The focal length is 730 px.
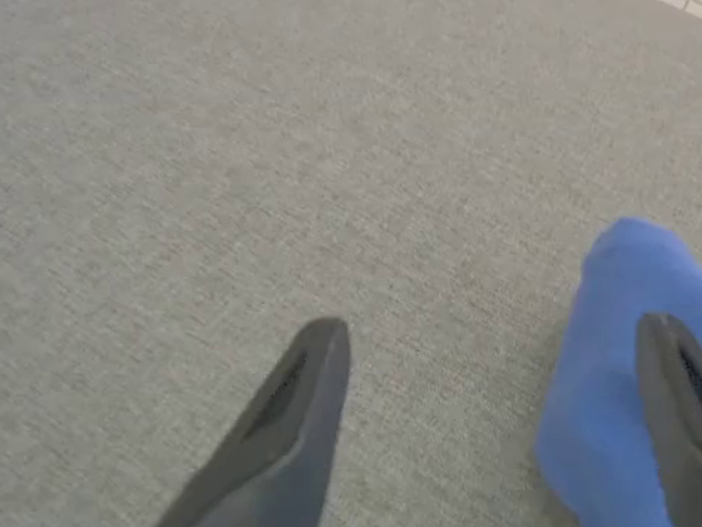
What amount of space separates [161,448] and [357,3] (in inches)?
9.20

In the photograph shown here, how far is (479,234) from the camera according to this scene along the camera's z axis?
236mm

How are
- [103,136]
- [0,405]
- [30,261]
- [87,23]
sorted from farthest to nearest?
1. [87,23]
2. [103,136]
3. [30,261]
4. [0,405]

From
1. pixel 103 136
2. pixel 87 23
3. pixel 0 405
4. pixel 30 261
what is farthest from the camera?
pixel 87 23

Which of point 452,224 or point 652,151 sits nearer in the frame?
point 452,224

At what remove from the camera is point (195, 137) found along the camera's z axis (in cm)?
26.2

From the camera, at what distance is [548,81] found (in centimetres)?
30.8

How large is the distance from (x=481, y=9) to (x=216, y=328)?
226mm

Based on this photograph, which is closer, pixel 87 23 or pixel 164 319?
pixel 164 319

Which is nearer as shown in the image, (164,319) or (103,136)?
(164,319)

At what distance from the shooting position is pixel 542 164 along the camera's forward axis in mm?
264

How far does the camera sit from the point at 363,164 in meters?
0.256

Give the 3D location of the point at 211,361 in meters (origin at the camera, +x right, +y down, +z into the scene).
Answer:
(-0.036, 0.026, 0.199)

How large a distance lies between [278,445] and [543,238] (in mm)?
167

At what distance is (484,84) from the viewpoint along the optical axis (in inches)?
11.82

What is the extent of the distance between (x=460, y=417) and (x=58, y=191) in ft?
0.469

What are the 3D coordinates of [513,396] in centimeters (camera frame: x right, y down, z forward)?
(4.4, 3.6, 19.4)

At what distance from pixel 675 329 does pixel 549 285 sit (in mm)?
122

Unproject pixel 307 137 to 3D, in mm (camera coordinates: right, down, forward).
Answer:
(-15, -45, 266)

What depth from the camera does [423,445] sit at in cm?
18.3

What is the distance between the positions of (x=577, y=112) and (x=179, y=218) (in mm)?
164

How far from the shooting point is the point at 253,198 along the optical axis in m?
0.241

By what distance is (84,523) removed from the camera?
170 mm
